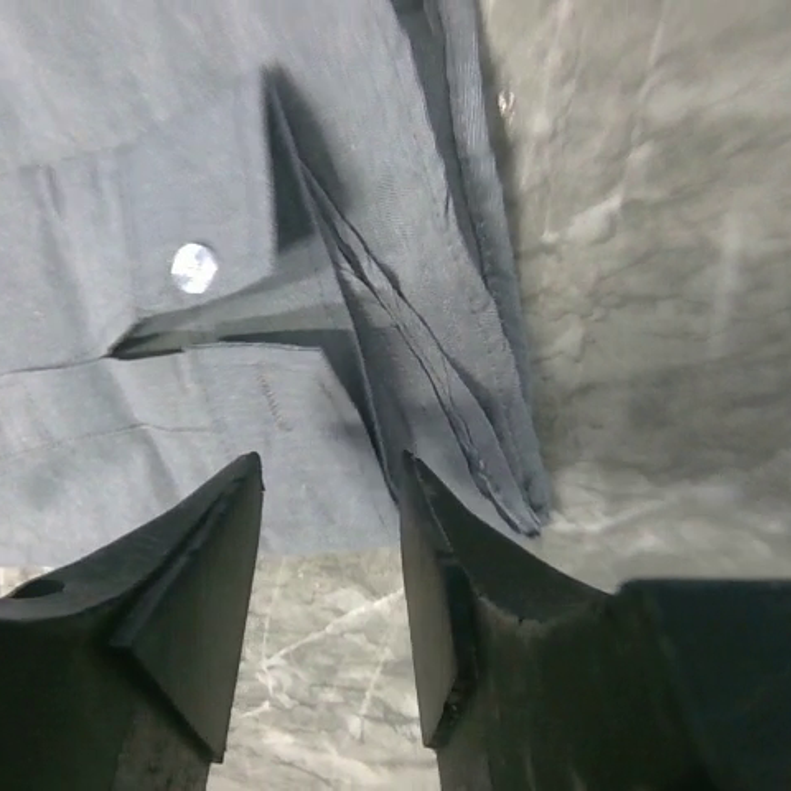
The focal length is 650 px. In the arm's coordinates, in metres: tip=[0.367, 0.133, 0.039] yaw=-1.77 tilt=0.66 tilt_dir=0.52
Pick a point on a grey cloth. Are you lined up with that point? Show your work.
Grey cloth: pixel (25, 394)
Spot straight below the gripper: (369, 434)
Error right in the picture ≈ -0.118 m
Error up in the picture ≈ -0.006 m, ignoring height (the point only appears above the landing spot because of the viewpoint)
Picture right, in the arm's axes = (cos(yaw), sin(yaw)) = (cos(-1.77), sin(-1.77)) = (-0.198, -0.980)
Picture up, in the arm's axes = (-sin(yaw), cos(yaw)) = (0.980, -0.198)
Move = error right × picture right + error up × picture up = -0.118 × (-0.198, -0.980) + (-0.006) × (0.980, -0.198) = (0.017, 0.117) m
Target = tip + move = (0.367, 0.133) + (0.017, 0.117) = (0.384, 0.250) m
Length of the move = √(0.017² + 0.117²) = 0.118 m
Lined up (within 0.02 m)? 0.118 ≥ 0.02, so no
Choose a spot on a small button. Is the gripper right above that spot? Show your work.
Small button: pixel (193, 271)
Spot straight below the gripper: (369, 434)
Error right in the picture ≈ -0.039 m
Error up in the picture ≈ 0.042 m
Picture right, in the arm's axes = (cos(yaw), sin(yaw)) = (cos(-1.77), sin(-1.77)) = (-0.198, -0.980)
Picture up, in the arm's axes = (-sin(yaw), cos(yaw)) = (0.980, -0.198)
Move = error right × picture right + error up × picture up = -0.039 × (-0.198, -0.980) + 0.042 × (0.980, -0.198) = (0.049, 0.030) m
Target = tip + move = (0.367, 0.133) + (0.049, 0.030) = (0.416, 0.163) m
Length of the move = √(0.049² + 0.030²) = 0.057 m
Lined up (within 0.02 m)? 0.057 ≥ 0.02, so no
